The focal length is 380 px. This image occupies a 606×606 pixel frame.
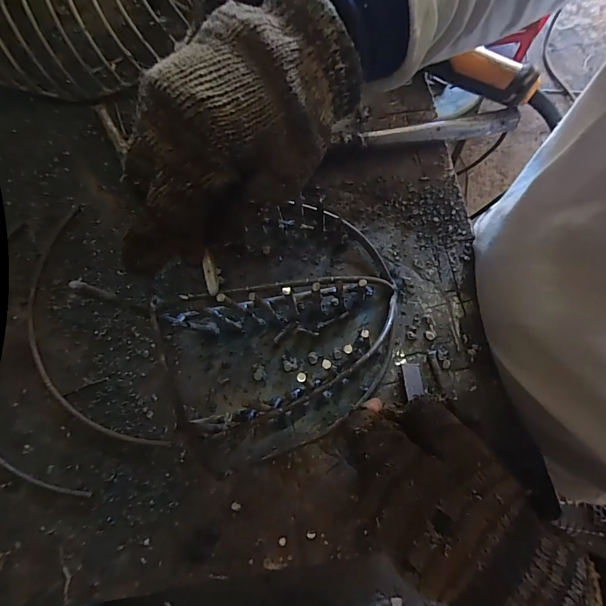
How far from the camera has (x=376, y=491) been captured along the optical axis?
240 mm

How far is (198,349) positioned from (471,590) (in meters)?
0.261

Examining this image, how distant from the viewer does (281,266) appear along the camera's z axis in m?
0.359

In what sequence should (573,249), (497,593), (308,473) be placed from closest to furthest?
1. (497,593)
2. (573,249)
3. (308,473)

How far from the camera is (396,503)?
231 mm

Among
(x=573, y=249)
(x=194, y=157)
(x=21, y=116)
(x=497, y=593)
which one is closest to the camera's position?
(x=194, y=157)

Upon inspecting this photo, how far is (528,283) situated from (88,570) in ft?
1.319

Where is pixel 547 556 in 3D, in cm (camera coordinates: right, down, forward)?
(12.8, 13.3, 19.6)

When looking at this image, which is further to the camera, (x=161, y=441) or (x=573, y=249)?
(x=161, y=441)

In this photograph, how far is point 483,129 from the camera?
367 mm

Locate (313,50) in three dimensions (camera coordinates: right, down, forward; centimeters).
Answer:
(0.5, -12.1, 18.0)

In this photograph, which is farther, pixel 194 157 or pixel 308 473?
pixel 308 473

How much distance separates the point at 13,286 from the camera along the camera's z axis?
359 mm

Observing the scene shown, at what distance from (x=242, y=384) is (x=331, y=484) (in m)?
0.112

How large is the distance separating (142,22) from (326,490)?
52.5 centimetres

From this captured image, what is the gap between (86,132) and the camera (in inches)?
15.47

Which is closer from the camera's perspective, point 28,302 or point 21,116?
point 28,302

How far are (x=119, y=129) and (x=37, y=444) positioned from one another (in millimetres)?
313

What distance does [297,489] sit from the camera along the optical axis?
0.312 m

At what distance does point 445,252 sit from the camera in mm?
353

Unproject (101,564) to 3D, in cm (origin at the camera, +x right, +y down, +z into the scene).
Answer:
(-16.4, 21.4, 30.6)

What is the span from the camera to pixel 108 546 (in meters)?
0.309

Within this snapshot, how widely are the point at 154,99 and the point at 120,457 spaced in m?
0.286
